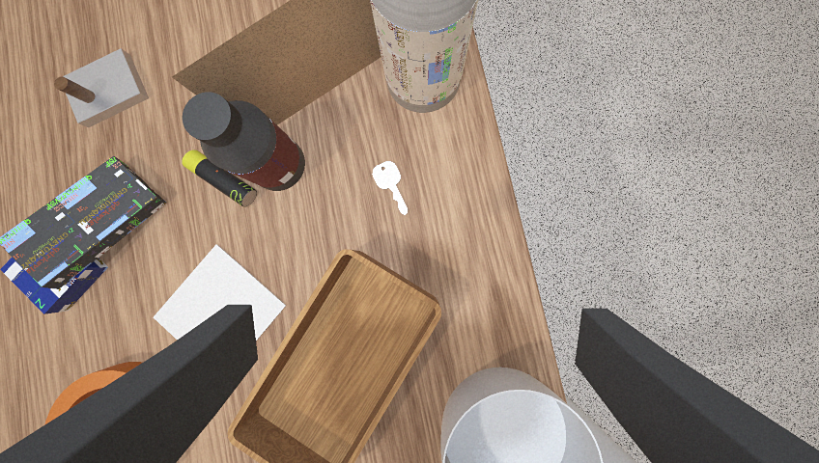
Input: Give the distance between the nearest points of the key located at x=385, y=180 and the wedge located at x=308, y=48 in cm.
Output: 8.4
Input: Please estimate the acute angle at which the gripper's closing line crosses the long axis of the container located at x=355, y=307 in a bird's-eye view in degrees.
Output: 59
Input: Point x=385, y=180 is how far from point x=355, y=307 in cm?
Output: 11.2
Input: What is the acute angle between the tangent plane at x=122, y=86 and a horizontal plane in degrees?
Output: 0
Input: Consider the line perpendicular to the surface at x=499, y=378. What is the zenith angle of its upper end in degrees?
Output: 88
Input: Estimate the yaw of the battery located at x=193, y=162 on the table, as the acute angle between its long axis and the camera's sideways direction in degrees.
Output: 34
